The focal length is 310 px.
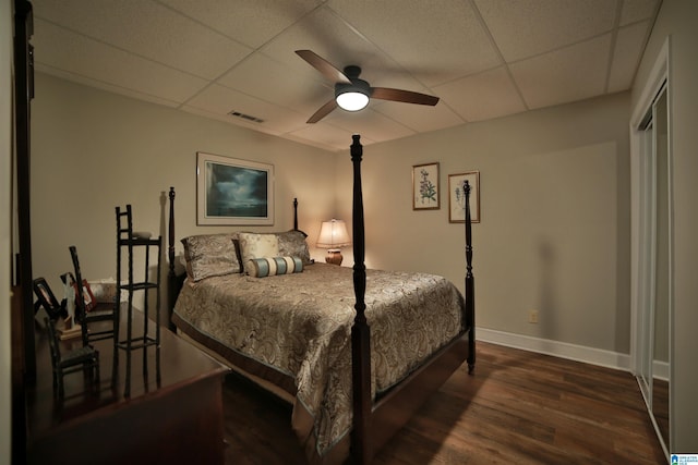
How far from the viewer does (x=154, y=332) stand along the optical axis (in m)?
1.46

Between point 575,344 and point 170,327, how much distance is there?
3849 millimetres

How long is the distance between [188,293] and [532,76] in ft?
11.0

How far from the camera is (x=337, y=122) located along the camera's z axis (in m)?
3.44

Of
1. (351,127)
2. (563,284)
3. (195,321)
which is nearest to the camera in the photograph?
(195,321)

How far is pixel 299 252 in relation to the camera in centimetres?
345

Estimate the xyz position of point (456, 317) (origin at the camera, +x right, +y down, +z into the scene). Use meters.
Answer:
(0.89, 0.71, 2.58)

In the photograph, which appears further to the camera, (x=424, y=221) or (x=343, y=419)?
(x=424, y=221)

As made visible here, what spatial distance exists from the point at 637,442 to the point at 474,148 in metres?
2.75

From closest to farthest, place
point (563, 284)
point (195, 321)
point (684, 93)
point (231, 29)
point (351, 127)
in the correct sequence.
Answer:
1. point (684, 93)
2. point (231, 29)
3. point (195, 321)
4. point (563, 284)
5. point (351, 127)

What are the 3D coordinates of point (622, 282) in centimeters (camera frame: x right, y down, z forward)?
(240, 44, 272)

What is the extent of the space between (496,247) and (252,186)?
9.33ft

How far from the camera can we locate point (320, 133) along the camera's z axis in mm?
3836

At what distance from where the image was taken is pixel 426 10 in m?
1.70

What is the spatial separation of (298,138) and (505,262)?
292cm

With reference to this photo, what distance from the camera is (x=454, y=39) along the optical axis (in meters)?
1.96

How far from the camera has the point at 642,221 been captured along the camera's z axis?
2.38 metres

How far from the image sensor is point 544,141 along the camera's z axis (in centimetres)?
307

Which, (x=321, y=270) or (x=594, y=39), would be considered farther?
(x=321, y=270)

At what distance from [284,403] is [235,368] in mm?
500

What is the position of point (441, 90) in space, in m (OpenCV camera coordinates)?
(0.80, -1.23, 2.69)

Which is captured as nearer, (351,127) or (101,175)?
(101,175)

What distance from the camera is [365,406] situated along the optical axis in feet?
4.88
